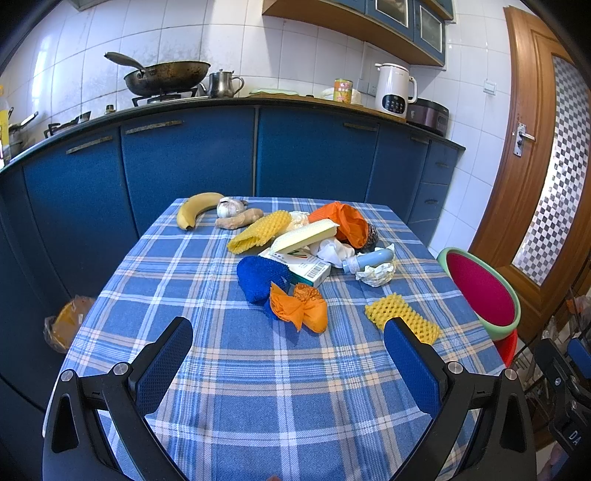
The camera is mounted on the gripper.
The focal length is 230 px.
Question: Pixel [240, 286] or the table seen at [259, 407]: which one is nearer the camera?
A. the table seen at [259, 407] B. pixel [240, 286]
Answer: A.

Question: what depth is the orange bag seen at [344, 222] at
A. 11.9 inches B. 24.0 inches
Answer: A.

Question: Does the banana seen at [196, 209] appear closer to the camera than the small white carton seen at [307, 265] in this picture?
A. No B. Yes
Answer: A.

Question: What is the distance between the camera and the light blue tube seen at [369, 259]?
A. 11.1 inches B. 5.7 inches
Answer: A.

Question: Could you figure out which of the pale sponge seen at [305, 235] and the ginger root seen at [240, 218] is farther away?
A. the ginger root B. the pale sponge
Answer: A.

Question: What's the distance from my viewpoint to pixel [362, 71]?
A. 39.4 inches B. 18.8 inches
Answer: A.

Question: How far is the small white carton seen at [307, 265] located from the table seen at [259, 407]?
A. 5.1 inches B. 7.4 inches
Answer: B.

